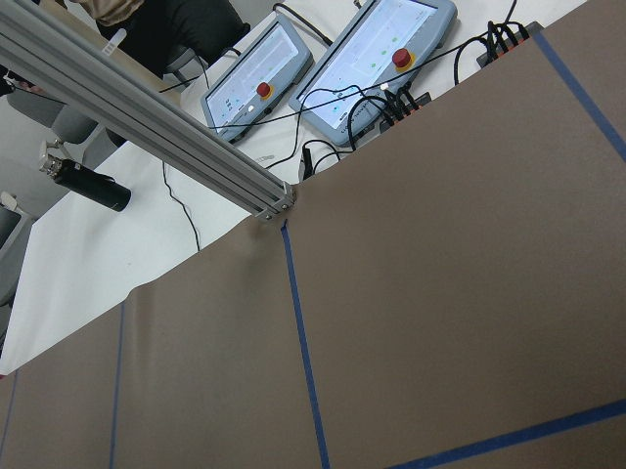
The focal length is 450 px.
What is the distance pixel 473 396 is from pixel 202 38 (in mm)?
1239

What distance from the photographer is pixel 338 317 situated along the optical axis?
55.0cm

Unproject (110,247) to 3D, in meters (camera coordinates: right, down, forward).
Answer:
(-0.548, 0.039, 1.214)

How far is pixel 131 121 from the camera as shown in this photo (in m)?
0.504

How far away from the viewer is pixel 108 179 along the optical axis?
47.18 inches

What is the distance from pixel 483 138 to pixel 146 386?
0.620 m

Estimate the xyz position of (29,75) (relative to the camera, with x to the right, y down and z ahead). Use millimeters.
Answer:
(-277, -154, 439)

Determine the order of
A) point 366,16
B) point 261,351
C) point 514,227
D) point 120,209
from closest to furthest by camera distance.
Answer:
1. point 514,227
2. point 261,351
3. point 366,16
4. point 120,209

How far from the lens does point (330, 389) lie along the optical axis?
20.41 inches

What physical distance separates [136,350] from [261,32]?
0.772m

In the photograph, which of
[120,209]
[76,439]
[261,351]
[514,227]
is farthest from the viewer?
[120,209]

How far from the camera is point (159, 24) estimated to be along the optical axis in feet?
4.874

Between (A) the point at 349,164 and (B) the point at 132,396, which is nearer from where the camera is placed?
(A) the point at 349,164

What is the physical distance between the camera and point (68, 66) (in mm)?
441

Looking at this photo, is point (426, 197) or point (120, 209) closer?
point (426, 197)

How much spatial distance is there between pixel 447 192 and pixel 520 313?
161 mm

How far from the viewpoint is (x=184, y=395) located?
66.3 cm

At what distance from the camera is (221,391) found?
0.621m

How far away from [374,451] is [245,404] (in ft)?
0.640

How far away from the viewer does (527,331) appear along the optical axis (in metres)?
0.416

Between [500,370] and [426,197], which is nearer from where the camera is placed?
[500,370]

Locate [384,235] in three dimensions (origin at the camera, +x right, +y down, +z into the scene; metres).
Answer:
(0.087, 0.004, 0.554)

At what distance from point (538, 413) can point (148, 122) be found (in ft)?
1.598
